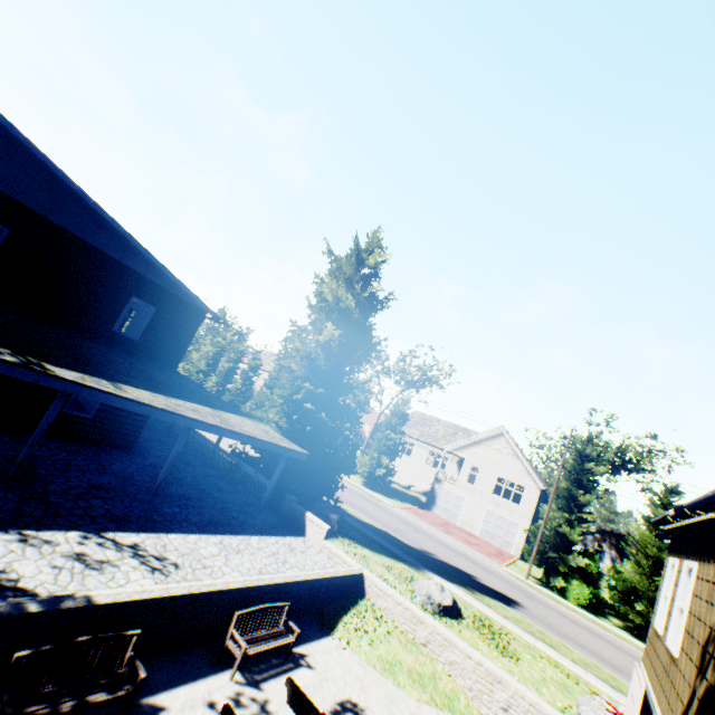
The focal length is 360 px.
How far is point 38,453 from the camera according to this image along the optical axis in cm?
1155

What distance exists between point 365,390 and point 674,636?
3777 centimetres

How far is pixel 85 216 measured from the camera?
12852 millimetres

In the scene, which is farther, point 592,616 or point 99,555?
point 592,616

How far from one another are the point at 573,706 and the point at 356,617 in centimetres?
732

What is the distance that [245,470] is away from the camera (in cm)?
1775

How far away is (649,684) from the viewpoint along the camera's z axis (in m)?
7.43

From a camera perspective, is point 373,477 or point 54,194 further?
point 373,477

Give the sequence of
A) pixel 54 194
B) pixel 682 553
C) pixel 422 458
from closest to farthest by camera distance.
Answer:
pixel 682 553, pixel 54 194, pixel 422 458

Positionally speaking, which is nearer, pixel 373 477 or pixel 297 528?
pixel 297 528

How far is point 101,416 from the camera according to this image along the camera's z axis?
47.7ft

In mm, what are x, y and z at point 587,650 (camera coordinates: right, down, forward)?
(10696, 13663, 16656)

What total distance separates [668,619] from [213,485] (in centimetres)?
1569

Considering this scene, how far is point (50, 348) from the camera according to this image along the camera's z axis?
10.3 metres

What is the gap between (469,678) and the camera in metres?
10.4

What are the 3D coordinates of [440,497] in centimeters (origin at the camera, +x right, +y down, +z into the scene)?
(907, 1527, 3894)

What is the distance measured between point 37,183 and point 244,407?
40.3 ft

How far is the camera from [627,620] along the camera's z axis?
27484 millimetres

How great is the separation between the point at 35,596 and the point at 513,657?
46.4ft

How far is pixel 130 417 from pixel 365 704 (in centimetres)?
1339

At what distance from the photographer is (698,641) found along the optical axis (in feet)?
17.1

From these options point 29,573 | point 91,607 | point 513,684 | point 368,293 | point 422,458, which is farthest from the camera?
point 422,458

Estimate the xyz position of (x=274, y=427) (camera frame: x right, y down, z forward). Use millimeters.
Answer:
(-4223, 3543, 18141)
